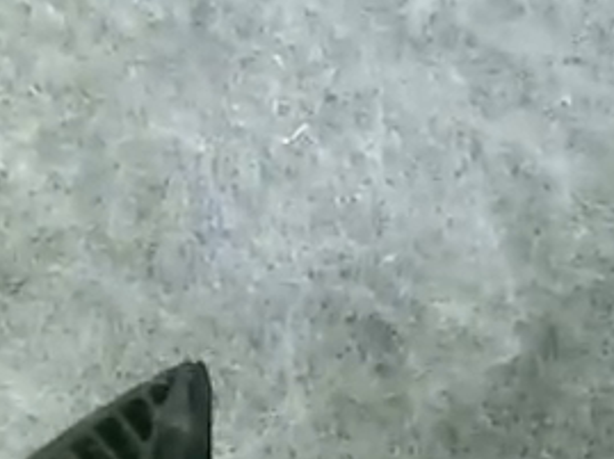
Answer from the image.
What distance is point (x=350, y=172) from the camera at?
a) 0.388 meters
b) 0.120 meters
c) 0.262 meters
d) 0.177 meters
d)
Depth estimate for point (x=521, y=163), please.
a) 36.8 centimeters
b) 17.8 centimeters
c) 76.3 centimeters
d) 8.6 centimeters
b)
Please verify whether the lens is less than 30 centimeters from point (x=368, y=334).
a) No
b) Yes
b)
